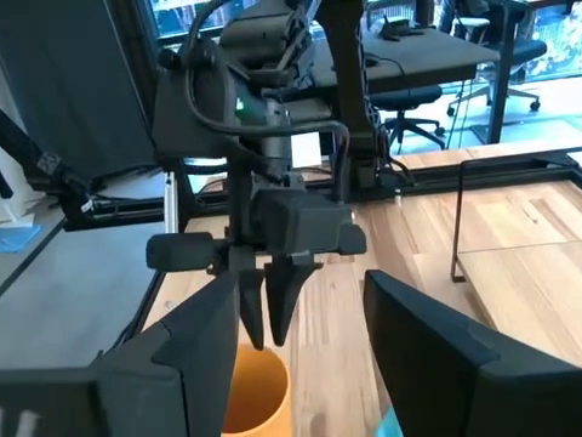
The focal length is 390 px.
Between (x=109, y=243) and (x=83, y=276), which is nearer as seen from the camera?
(x=83, y=276)

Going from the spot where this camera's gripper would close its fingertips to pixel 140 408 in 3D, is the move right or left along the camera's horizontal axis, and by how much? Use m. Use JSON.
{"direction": "left", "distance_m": 0.020}

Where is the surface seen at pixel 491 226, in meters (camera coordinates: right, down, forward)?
(0.332, 0.013, 0.674)

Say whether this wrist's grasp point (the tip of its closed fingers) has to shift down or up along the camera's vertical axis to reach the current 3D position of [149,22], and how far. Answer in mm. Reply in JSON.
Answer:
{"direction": "up", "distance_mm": 341}

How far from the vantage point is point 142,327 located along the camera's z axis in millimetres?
572

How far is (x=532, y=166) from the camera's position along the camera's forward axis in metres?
0.79

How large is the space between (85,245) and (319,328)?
2.38 m

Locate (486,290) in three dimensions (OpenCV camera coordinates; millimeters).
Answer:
(237, 88, 491)

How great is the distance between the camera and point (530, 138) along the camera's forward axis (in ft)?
9.75

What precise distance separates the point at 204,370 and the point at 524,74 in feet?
14.49

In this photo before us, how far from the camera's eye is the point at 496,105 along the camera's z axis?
283.5 cm

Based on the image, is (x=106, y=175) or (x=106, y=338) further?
(x=106, y=175)

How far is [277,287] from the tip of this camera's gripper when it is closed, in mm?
192

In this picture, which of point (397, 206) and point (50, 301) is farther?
point (50, 301)

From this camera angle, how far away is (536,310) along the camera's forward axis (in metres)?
0.46

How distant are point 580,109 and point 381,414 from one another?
3.77m

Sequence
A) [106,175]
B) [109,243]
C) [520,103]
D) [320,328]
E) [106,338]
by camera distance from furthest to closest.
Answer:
[520,103], [106,175], [109,243], [106,338], [320,328]

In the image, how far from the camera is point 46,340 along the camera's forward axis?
178.9 cm

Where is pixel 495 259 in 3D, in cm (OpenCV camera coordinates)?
(26.9, 5.4, 53.5)

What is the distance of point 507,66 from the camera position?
2747mm

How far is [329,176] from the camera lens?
0.88m

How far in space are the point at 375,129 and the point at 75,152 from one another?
114.43 inches

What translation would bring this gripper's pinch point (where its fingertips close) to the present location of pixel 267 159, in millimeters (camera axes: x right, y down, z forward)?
(-20, -58, 155)

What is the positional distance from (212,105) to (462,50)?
1.11 metres

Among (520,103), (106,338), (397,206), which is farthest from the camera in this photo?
(520,103)

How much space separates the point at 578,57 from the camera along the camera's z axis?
364.2 cm

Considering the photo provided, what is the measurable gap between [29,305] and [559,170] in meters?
2.35
